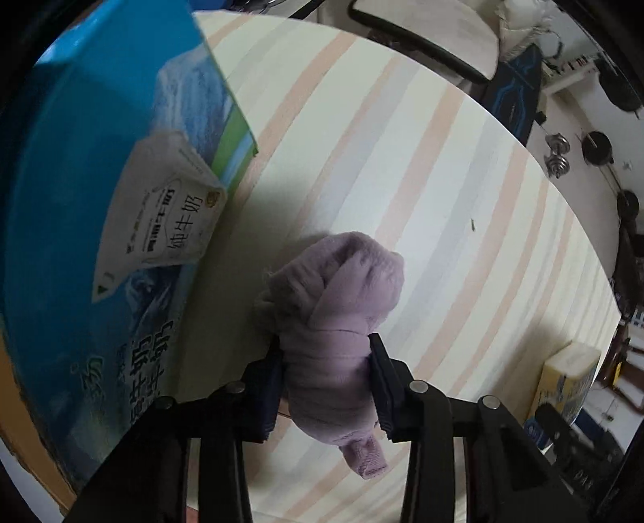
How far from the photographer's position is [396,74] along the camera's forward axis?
0.374 ft

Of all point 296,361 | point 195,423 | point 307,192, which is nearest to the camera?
point 195,423

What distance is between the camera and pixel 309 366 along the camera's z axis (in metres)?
0.094

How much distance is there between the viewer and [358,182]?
120mm

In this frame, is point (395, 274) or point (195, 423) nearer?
point (195, 423)

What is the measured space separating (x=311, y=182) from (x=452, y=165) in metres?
0.081

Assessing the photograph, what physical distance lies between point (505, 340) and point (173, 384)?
22.8 cm

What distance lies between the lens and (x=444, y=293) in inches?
5.02

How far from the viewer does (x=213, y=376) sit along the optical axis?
0.127m

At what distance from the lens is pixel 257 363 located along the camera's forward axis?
0.303 feet

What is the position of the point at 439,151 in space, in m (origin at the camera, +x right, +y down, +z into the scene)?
(0.066, -0.063, 0.120)

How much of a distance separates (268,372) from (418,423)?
5.7 centimetres

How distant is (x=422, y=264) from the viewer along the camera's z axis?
0.411 feet

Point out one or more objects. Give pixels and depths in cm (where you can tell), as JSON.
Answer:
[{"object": "blue milk carton box", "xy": [100, 222]}, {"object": "striped tablecloth", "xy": [445, 201], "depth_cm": 12.3}]

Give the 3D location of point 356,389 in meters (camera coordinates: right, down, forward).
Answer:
(0.014, 0.053, 0.092)

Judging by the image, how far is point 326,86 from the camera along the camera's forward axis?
0.376 feet

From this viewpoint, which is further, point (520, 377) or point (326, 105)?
point (520, 377)
